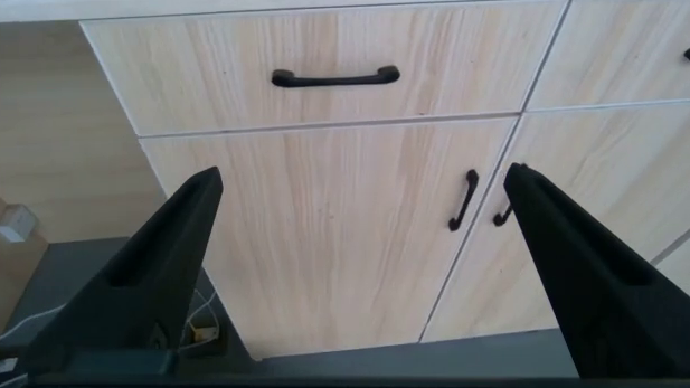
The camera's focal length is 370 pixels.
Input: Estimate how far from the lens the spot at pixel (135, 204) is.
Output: Somewhere near 114.5 cm.
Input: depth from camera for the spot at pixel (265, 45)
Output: Somewhere near 36.1 cm.
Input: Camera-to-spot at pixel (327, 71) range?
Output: Around 39.4 cm.
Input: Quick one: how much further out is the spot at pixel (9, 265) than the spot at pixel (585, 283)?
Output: Around 100.8 cm deeper.
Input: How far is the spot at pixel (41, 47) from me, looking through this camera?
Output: That's 75.9 cm.
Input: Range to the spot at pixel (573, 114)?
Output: Its depth is about 51.4 cm.
